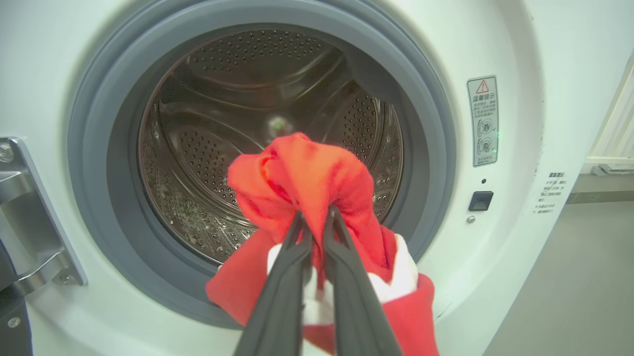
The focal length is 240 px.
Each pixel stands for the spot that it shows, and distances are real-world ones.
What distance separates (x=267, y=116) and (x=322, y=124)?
12.2 cm

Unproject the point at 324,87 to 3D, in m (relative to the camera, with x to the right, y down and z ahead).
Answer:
(0.014, -0.216, 0.500)

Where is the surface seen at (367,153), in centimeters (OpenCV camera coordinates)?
(11.5, -8.6, 56.2)

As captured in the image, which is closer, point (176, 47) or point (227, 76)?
point (176, 47)

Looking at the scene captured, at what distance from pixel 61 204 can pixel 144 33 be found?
155 millimetres

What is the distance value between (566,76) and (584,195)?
4.841 feet

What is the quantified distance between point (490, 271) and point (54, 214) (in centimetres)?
43.1

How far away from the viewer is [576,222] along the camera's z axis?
3.591 ft

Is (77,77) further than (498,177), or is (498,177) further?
(498,177)

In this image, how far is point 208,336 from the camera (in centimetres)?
27.5

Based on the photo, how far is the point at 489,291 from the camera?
28.6 centimetres

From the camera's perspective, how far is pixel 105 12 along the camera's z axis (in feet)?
0.461

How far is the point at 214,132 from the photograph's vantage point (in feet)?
1.753

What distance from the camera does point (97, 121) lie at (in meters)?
0.164

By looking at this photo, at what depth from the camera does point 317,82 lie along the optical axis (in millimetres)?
498

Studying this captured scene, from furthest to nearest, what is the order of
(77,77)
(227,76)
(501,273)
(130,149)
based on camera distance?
(227,76), (501,273), (130,149), (77,77)

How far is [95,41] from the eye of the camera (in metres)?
0.146
